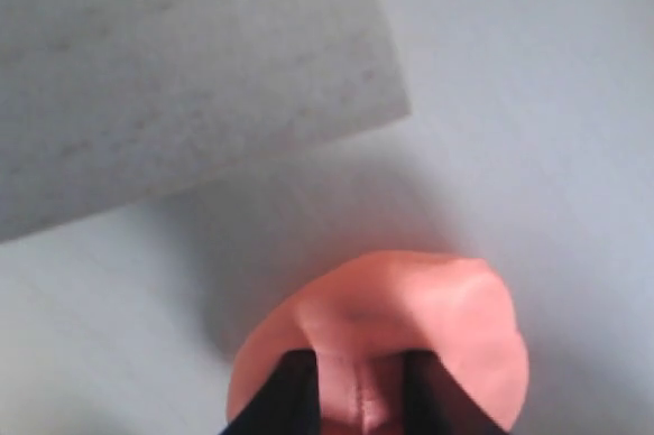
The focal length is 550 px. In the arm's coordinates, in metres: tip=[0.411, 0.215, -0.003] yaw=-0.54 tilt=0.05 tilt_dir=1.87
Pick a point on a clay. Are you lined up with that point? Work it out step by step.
Clay: pixel (449, 314)
Spot straight below the gripper: (364, 391)
Offset right in the picture ≈ 0.017 m
Offset up in the picture ≈ 0.018 m
Picture right, in the arm's axes = (cos(yaw), sin(yaw)) = (cos(-0.54), sin(-0.54)) = (0.858, -0.514)
Picture up, in the arm's axes = (-sin(yaw), cos(yaw)) = (0.514, 0.858)
Move = offset right × picture right + offset up × picture up = 0.017 × (0.858, -0.514) + 0.018 × (0.514, 0.858) = (0.024, 0.007) m
New position = tip + move = (0.411, 0.215) + (0.024, 0.007) = (0.435, 0.222) m
Distance to move = √(0.024² + 0.007²) = 0.025 m
Lined up (within 0.02 m)? 0.025 ≥ 0.02, so no
